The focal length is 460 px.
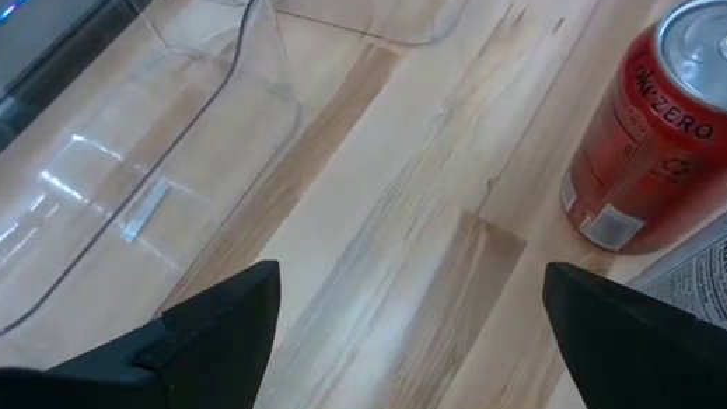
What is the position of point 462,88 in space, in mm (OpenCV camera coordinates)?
(67, -77, 302)

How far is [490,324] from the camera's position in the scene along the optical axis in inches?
9.40

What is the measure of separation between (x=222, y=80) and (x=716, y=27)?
29.5 centimetres

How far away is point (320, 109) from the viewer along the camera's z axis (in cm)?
31.3

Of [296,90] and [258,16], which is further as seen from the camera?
[258,16]

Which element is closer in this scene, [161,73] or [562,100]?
[562,100]

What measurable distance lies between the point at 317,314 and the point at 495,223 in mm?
114

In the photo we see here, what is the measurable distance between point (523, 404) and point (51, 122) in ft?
1.24

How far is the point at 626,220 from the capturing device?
0.675ft

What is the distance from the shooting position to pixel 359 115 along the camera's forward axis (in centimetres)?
30.6

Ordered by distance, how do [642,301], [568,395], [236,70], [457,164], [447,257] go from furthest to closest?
[236,70] → [457,164] → [447,257] → [568,395] → [642,301]

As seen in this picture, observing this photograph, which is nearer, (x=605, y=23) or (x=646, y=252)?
(x=646, y=252)

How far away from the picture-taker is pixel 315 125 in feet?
1.01

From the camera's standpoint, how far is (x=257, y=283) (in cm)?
9.1

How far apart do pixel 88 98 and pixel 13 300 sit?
0.512ft

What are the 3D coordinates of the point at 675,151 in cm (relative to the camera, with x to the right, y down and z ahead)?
(11.0, -1.8, 15.7)

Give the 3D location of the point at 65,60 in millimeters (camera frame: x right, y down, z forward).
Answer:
(-235, -113, 358)

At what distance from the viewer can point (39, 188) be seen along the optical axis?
12.73 inches

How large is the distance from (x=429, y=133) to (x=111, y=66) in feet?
0.86

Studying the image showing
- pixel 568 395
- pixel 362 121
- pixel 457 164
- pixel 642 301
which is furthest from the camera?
pixel 362 121

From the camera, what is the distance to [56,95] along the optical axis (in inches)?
14.06

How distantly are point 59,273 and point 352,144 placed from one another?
0.676ft

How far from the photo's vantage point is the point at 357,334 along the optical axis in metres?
0.25
